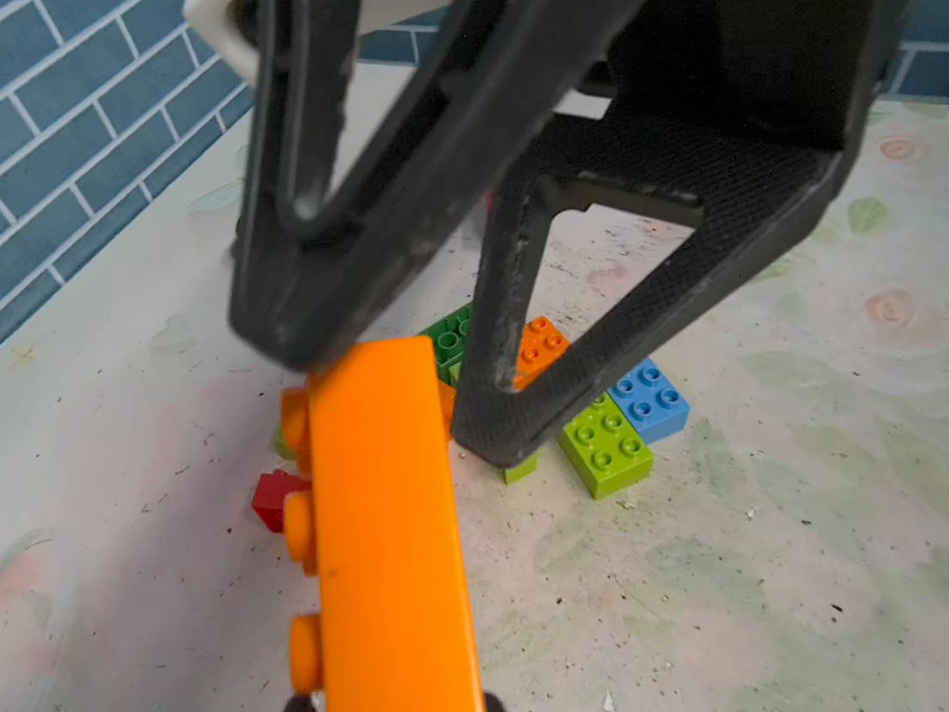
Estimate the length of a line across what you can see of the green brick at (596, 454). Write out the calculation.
True span ≈ 3.7 cm
Endpoints: (576, 470), (633, 428)
Apparent span = √((633 - 576)² + (470 - 428)²) = 71 px
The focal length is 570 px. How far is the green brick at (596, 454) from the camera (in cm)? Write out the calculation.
Distance from the camera = focal length · true span / apparent span = 570 · 3.7 / 71 = 29.7 cm
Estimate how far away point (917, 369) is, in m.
0.311
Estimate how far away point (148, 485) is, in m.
0.373
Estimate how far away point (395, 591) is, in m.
0.072
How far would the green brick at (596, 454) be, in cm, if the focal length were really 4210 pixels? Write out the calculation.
Distance from the camera = focal length · true span / apparent span = 4210 · 3.7 / 71 = 219.4 cm
